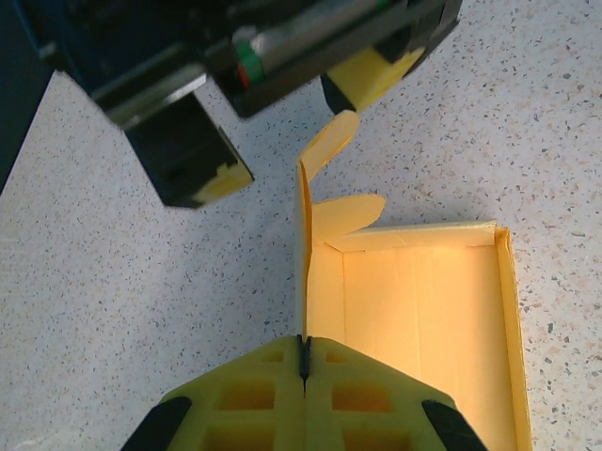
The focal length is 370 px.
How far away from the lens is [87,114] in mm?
432

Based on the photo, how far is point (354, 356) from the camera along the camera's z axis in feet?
0.258

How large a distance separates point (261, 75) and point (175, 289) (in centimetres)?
28.7

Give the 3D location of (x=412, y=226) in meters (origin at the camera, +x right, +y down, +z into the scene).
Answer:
(0.068, 0.001, 0.222)

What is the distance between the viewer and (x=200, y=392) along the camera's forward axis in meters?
0.064

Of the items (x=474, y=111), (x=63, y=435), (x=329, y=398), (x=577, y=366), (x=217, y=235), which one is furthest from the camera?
(x=63, y=435)

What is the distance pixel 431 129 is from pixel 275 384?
8.83 inches

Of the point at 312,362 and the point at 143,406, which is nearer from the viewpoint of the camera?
the point at 312,362

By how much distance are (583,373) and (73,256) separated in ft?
1.501

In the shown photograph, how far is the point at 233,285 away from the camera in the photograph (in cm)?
30.2

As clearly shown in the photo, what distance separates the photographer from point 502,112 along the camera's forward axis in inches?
9.04

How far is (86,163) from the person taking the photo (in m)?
0.419

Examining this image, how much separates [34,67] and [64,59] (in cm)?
51.9

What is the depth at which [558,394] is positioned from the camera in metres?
0.197

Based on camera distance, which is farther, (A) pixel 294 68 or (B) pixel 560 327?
(B) pixel 560 327

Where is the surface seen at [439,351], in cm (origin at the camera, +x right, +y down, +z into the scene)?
(8.3, 7.6, 21.8)

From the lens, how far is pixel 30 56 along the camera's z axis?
461 mm

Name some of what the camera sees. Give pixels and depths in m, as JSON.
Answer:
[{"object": "open tray", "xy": [423, 320], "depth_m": 0.225}]
